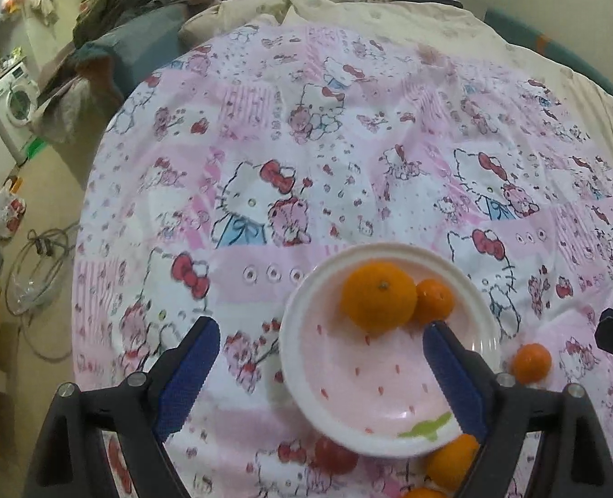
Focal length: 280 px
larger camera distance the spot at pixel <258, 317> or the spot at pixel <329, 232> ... spot at pixel <329, 232>
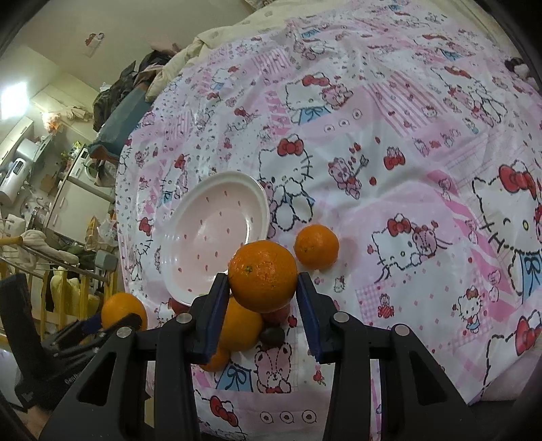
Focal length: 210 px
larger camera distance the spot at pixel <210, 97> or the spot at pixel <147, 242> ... spot at pixel <210, 97>
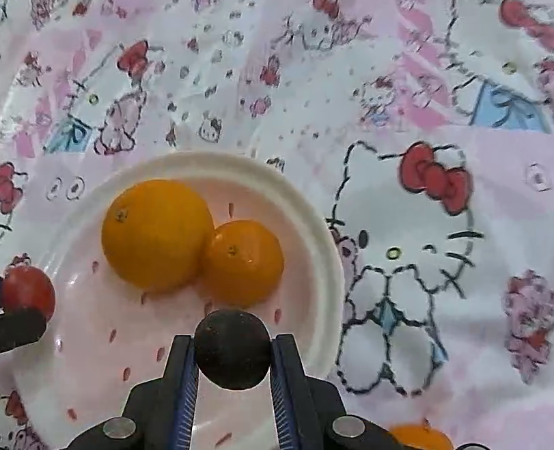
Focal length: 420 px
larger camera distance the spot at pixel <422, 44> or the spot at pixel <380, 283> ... spot at pixel <422, 44>
